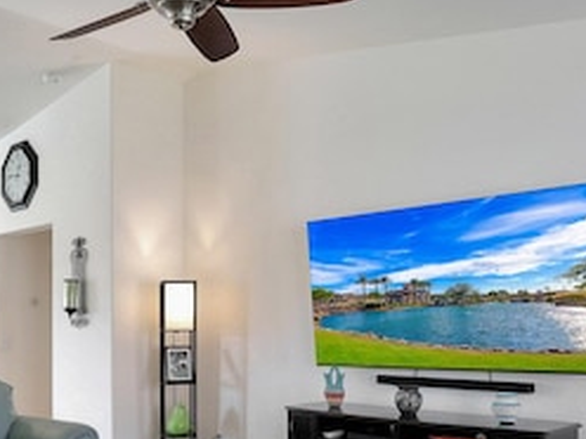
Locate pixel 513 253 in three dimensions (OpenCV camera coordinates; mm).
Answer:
(1119, 208, 4165)

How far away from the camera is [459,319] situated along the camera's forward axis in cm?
429

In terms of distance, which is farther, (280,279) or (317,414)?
(280,279)

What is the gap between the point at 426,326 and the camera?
14.4ft

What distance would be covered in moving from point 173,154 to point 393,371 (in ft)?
7.56

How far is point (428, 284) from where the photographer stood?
4.38m

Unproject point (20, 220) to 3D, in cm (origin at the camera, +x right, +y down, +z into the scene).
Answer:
(-228, -1, 585)

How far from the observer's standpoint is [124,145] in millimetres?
5174

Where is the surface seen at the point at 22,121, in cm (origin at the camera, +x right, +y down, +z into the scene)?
(-223, -82, 586)

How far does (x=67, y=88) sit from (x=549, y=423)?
3.91m

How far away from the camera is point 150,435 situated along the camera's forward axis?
16.7 feet

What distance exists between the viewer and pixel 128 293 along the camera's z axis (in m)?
5.05

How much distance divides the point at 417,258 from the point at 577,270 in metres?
0.82

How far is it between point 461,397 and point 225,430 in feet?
5.68

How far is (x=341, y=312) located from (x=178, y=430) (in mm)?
1427

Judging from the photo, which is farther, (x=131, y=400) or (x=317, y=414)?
(x=131, y=400)

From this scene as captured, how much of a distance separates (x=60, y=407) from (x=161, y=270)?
1.33 metres

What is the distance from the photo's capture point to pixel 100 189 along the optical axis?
515 centimetres

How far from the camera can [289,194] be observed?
16.7ft

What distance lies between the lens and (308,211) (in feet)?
16.4
